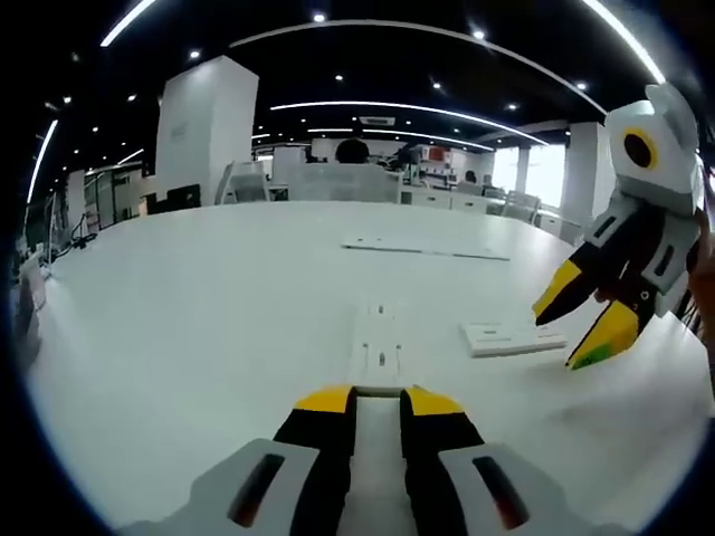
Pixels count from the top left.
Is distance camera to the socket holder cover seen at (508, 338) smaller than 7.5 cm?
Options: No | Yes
No
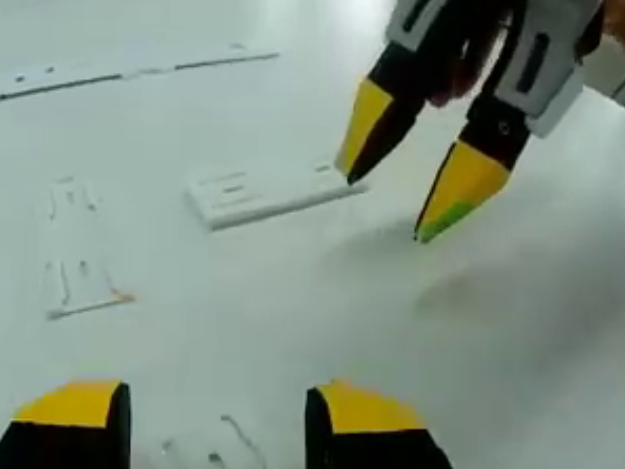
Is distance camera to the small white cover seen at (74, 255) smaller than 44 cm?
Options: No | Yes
Yes
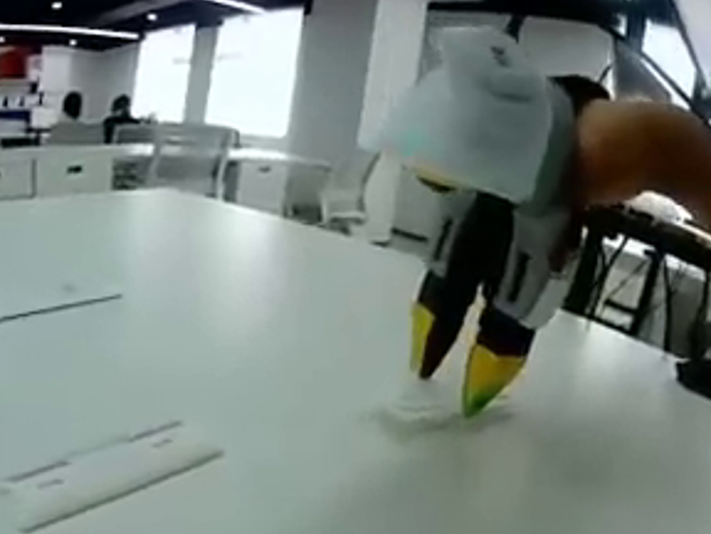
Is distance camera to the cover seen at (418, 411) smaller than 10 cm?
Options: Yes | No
No
